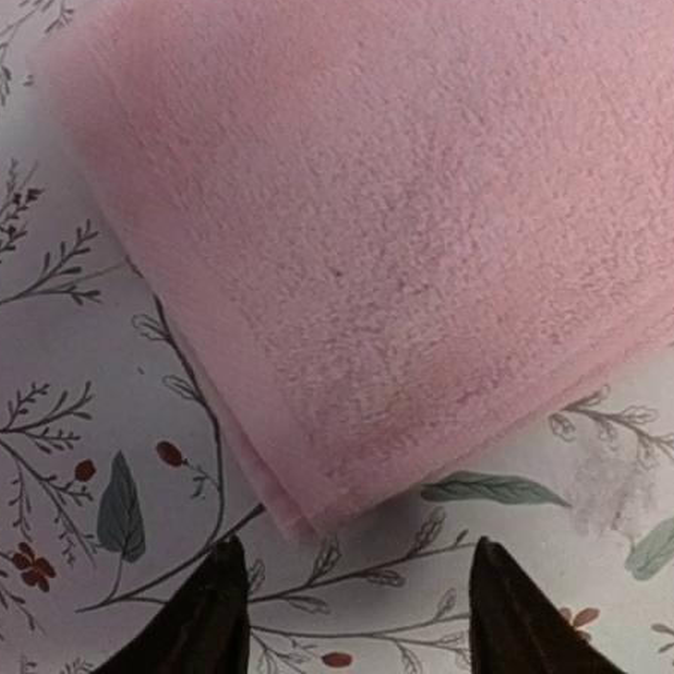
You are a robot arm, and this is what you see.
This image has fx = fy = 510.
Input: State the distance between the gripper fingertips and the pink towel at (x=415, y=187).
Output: 83mm
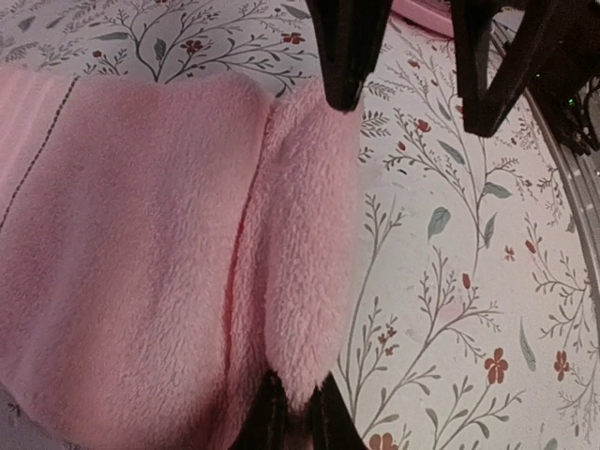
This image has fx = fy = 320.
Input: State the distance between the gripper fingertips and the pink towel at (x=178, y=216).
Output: 74mm
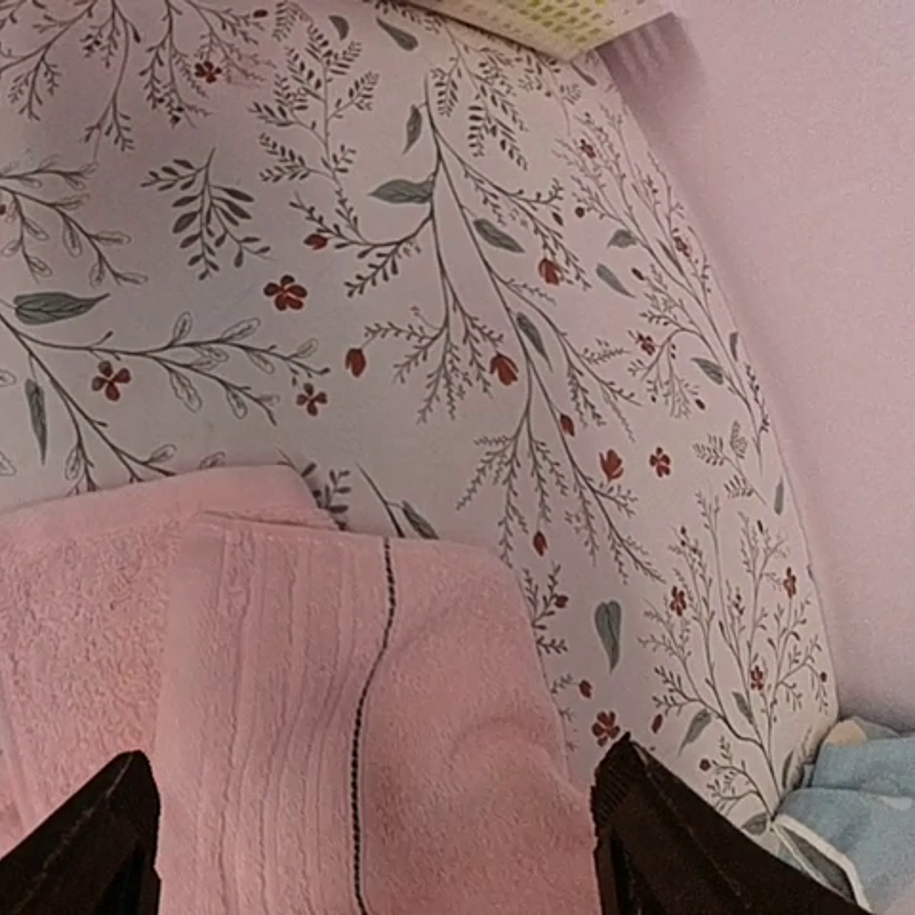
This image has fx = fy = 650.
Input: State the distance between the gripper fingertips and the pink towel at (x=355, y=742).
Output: 115mm
